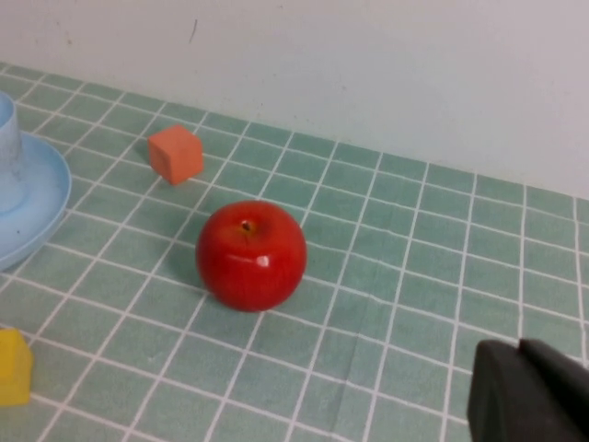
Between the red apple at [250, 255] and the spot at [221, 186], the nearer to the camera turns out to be the red apple at [250, 255].
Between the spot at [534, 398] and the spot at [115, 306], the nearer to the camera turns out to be the spot at [534, 398].
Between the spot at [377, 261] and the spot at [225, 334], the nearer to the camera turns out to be the spot at [225, 334].
